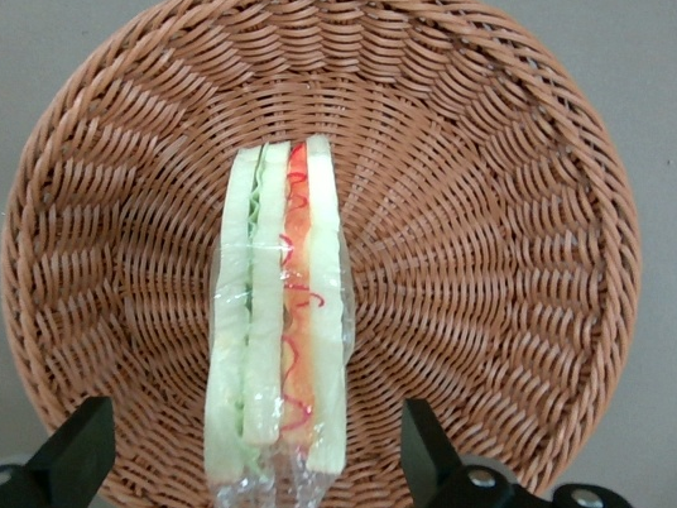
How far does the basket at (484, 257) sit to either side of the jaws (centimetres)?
right: 11.2 centimetres
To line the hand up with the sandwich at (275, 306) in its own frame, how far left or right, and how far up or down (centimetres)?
right: 0.4 centimetres and up: 2.7 centimetres
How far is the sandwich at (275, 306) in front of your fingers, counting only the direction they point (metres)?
0.027 metres
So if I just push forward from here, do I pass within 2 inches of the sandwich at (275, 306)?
yes
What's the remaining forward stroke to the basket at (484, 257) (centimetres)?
10.3 centimetres
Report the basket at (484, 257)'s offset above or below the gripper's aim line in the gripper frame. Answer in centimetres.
up: 3.2 centimetres
